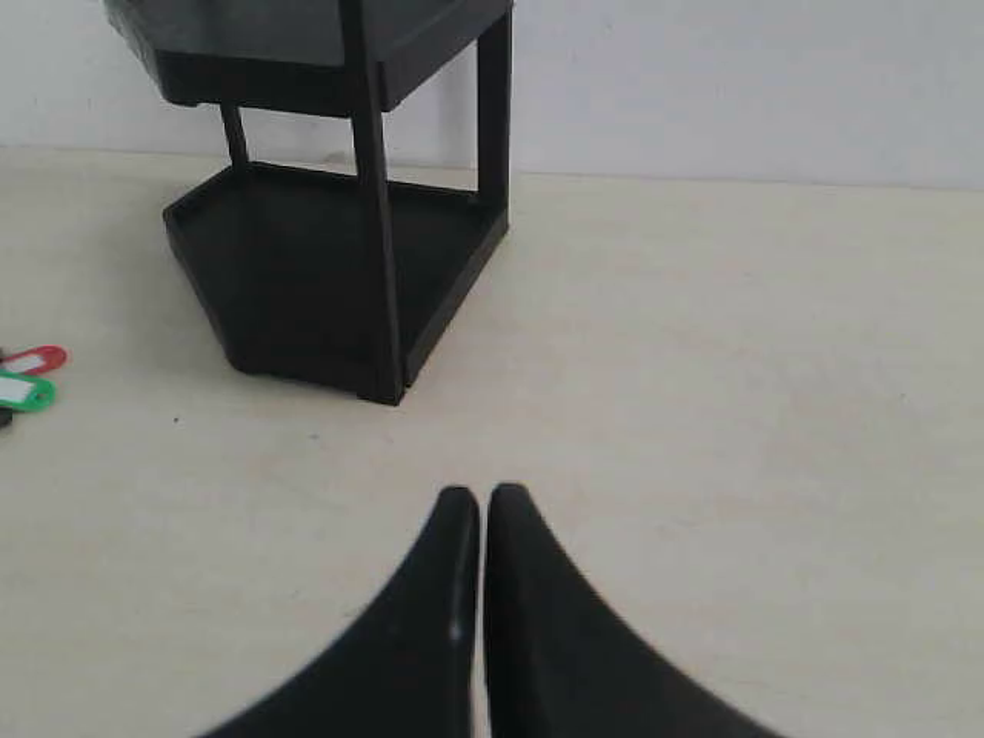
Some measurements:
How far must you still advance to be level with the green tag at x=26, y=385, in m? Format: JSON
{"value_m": 0.28}
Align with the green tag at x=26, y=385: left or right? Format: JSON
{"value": "left"}
